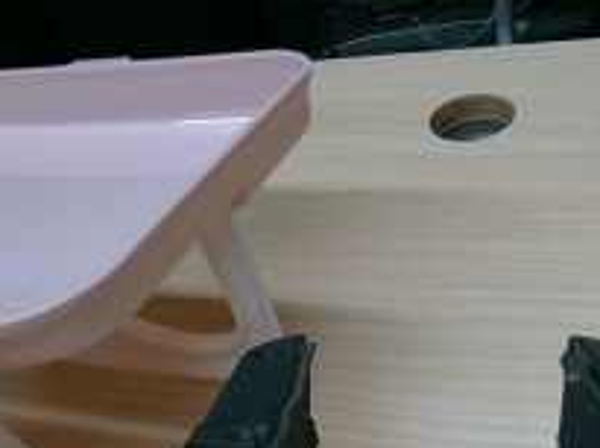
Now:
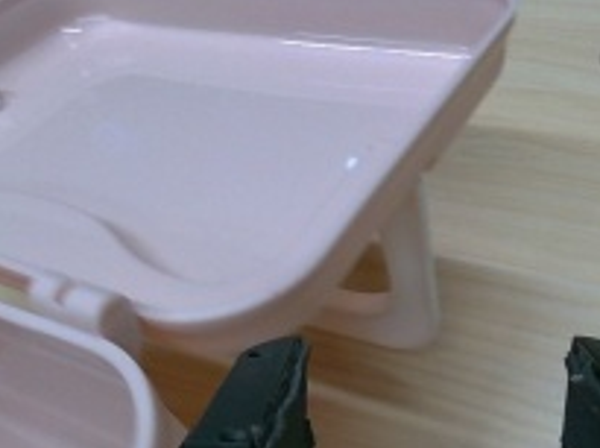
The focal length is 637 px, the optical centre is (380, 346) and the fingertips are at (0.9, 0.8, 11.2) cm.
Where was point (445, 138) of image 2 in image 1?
[255, 175]
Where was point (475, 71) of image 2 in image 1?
[275, 116]
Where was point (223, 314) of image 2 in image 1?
[36, 314]
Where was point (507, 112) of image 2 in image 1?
[350, 176]
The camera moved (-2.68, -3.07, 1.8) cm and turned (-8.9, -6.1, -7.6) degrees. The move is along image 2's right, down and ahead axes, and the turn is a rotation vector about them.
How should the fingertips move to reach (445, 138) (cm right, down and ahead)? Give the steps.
Same point in image 1: (255, 175)
Lens distortion: small
With the camera's turn undone = (255, 175) rotated by (8.9, 6.1, 7.6) degrees = (350, 55)
Shift in x = 350 - 445 = -95 px
Pixels from centre = 350 - 380 = -30 px
Depth = (focal length * move right - pixels from centre * move ahead) / shift = (637 * (-2.68) - (-30) * 1.8) / (-95) = (-1707.16 - (-54)) / (-95) = -1653.16 / (-95) = 17.4 cm
Right of the camera = (x - centre x) * depth / focal length = (445 - 380) * 17.4 / 637 = 1.8 cm
Down from the camera = (y - centre y) * depth / focal length = (138 - 346) * 17.4 / 637 = -5.7 cm
Offset = (right, down, depth) - fingertips = (1.8, -5.7, 17.4) - (0.9, 0.8, 11.2) = (0.9, -6.5, 6.2) cm
Between the fingers? no
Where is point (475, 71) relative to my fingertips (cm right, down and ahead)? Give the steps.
Same point in image 1: (275, 116)
Lens distortion: small
With the camera's turn undone = (275, 116) rotated by (8.9, 6.1, 7.6) degrees = (379, -9)
Shift in x = 379 - 475 = -96 px
Pixels from centre = 379 - 380 = -1 px
Depth = (focal length * move right - pixels from centre * move ahead) / shift = (637 * (-2.68) - (-1) * 1.8) / (-96) = (-1707.16 - (-1.8)) / (-96) = -1705.36 / (-96) = 17.8 cm
Right of the camera = (x - centre x) * depth / focal length = (475 - 380) * 17.8 / 637 = 2.7 cm
Down from the camera = (y - centre y) * depth / focal length = (71 - 346) * 17.8 / 637 = -7.7 cm
Offset = (right, down, depth) - fingertips = (2.7, -7.7, 17.8) - (0.9, 0.8, 11.2) = (1.8, -8.5, 6.6) cm
Between the fingers? no
